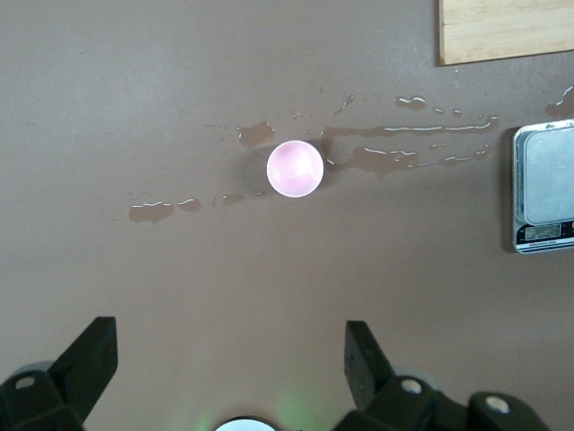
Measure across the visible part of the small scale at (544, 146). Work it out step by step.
Real span: about 20.0 cm
Opposite edges: (543, 124), (543, 250)
Span in the image = 250 - 124 = 126 px
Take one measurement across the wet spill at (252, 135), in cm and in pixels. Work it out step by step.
Real span: about 5.5 cm
Opposite edges: (238, 139), (273, 131)
Span in the image = sqrt((273 - 238)^2 + (139 - 131)^2) = 36 px
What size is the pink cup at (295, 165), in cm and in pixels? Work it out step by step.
Real span: about 7.7 cm
Opposite edges: (295, 141), (295, 197)
Span in the image = 197 - 141 = 56 px
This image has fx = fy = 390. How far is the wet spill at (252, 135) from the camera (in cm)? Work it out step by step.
Distance from the camera = focal length * real span / span in the image = 390 * 5.5 / 36 = 59.6 cm
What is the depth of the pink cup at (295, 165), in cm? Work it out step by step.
Distance from the camera = focal length * real span / span in the image = 390 * 7.7 / 56 = 53.6 cm
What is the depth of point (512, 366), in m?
0.68
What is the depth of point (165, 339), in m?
0.68
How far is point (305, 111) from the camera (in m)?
0.59
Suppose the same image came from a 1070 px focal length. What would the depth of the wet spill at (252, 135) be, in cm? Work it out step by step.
Distance from the camera = focal length * real span / span in the image = 1070 * 5.5 / 36 = 163.5 cm
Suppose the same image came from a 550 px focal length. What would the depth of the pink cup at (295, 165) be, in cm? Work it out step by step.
Distance from the camera = focal length * real span / span in the image = 550 * 7.7 / 56 = 75.6 cm
